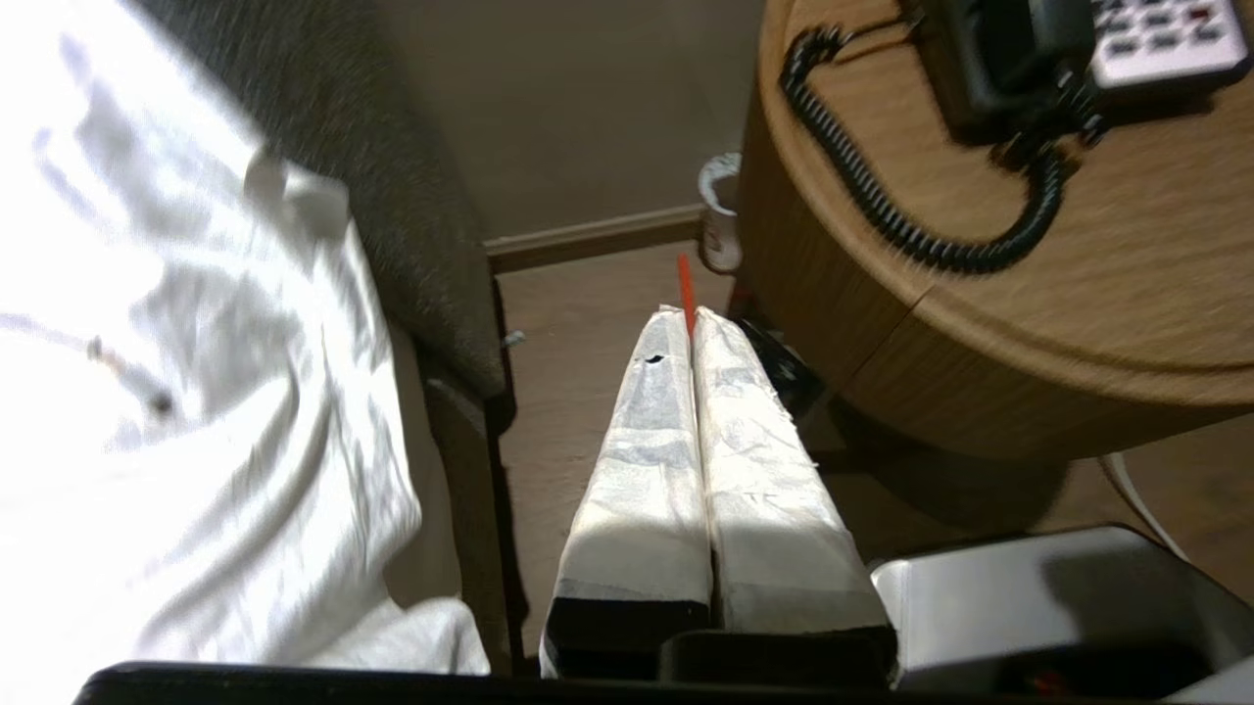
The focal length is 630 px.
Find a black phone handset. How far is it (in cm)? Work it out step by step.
Location: (1003, 47)
Edges: (813, 137), (1100, 137)
Apparent size = 1100 − 813 = 287 px
Physical size ≈ 14.9 cm
Distance from the camera = focal length × physical size / apparent size = 630 × 14.9 / 287 = 32.7 cm
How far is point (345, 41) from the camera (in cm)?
43.3
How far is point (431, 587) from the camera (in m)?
0.452
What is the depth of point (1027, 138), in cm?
33.5
